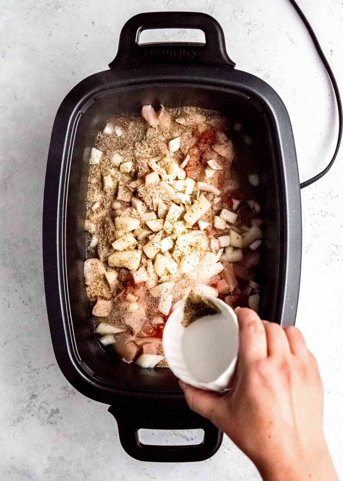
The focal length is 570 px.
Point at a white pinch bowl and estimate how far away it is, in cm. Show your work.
Pixel: (203, 347)
Edges: (206, 390), (207, 297)
Span in pixels = sqrt((207 - 206)**2 + (390 - 297)**2) = 93 px
Physical span ~ 8.3 cm
Depth = focal length * physical span / span in pixels = 570 * 8.3 / 93 = 50.9 cm
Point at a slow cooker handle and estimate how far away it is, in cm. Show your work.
Pixel: (171, 48)
Edges: (119, 40), (224, 39)
Span in pixels = sqrt((224 - 119)**2 + (40 - 39)**2) = 105 px
Physical span ~ 11.0 cm
Depth = focal length * physical span / span in pixels = 570 * 11.0 / 105 = 59.7 cm
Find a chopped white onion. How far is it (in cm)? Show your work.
Pixel: (107, 329)
Edges: (96, 328), (123, 330)
Span in pixels = sqrt((123 - 96)**2 + (330 - 328)**2) = 27 px
Physical span ~ 3.3 cm
Depth = focal length * physical span / span in pixels = 570 * 3.3 / 27 = 69.7 cm
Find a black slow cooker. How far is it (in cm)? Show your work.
Pixel: (69, 193)
Edges: (127, 449), (191, 15)
Span in pixels = sqrt((191 - 127)**2 + (449 - 15)**2) = 439 px
Physical span ~ 47.1 cm
Depth = focal length * physical span / span in pixels = 570 * 47.1 / 439 = 61.2 cm
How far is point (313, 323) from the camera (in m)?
0.698
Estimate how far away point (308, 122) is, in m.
0.695
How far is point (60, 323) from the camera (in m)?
0.607
